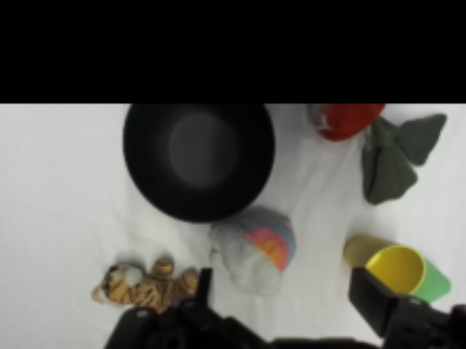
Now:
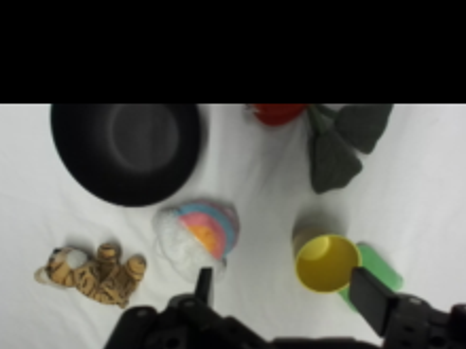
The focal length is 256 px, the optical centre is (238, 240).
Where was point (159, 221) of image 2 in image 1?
[221, 235]
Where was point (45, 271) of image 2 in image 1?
[102, 290]
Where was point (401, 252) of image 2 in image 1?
[447, 258]
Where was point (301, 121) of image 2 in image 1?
[359, 136]
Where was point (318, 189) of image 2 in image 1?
[375, 200]
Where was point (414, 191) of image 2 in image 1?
[460, 199]
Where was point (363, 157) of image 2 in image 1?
[417, 169]
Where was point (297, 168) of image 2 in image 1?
[351, 180]
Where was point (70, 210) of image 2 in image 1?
[124, 227]
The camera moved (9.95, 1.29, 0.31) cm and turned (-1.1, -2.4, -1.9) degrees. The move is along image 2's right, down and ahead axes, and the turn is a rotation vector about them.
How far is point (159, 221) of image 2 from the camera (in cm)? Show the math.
Same point in image 1: (221, 235)
Lens distortion: small
With the camera's turn undone = (221, 235) rotated by (1.1, 2.4, 1.9) degrees = (232, 230)
Disparity in x = 232 - 159 = 73 px
Pixels from centre = 232 - 238 = -6 px
Depth = (focal length × move right - pixels from centre × move ahead) / disparity = (256 × 9.95 - (-6) × 0.31) / 73 = (2547.2 - (-1.86)) / 73 = 2549.06 / 73 = 34.9 cm
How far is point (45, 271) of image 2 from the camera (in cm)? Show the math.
Same point in image 1: (102, 290)
Lens distortion: small
With the camera's turn undone = (102, 290) rotated by (1.1, 2.4, 1.9) degrees = (114, 280)
Disparity in x = 114 - 45 = 69 px
Pixels from centre = 114 - 238 = -124 px
Depth = (focal length × move right - pixels from centre × move ahead) / disparity = (256 × 9.95 - (-124) × 0.31) / 69 = (2547.2 - (-38.44)) / 69 = 2585.64 / 69 = 37.5 cm
